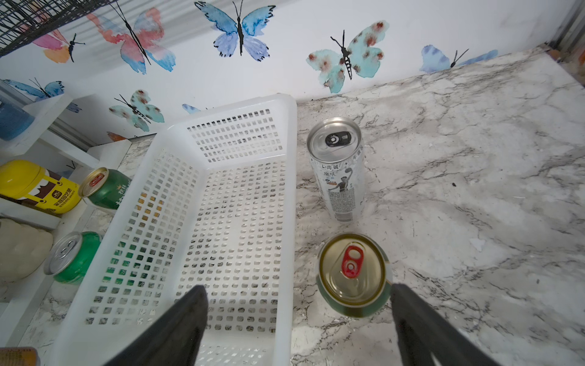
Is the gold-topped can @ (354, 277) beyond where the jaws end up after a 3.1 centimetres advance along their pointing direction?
Yes.
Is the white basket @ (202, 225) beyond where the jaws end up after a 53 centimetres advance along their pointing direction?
No.
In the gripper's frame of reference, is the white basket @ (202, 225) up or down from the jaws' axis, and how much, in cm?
You'd move 14.0 centimetres down.
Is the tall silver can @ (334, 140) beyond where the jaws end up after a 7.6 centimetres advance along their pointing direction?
Yes.
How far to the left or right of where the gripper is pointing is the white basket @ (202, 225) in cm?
16.6 centimetres left.
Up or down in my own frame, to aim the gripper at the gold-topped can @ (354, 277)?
Go down.
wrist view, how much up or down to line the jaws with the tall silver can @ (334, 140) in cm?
Just 3.2 centimetres up.
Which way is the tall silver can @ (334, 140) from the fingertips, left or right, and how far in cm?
3.7 centimetres right, roughly.
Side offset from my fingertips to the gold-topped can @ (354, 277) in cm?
About 4.7 centimetres right.
